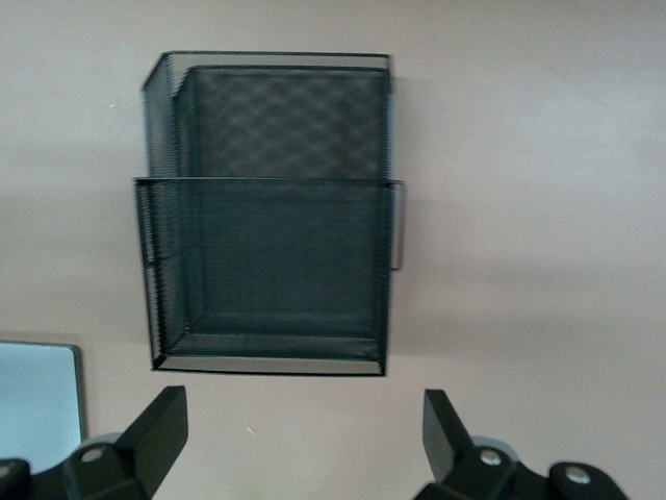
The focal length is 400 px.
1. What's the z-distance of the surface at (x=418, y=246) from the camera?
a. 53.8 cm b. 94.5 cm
a
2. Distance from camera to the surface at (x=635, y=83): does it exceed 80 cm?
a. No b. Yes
a
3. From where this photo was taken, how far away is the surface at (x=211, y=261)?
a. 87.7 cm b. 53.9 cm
b
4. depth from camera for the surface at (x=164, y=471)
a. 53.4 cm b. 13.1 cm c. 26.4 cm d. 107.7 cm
b
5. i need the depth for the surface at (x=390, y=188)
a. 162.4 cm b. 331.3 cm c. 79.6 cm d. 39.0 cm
d
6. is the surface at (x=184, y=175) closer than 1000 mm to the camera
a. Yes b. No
a
